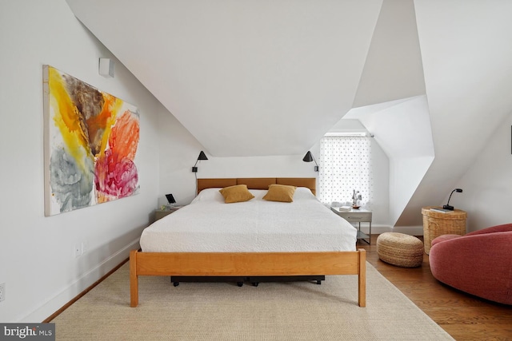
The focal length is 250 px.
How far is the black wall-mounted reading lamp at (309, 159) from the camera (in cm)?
411.7
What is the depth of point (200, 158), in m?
4.125
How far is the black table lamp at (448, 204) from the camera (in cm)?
335.6
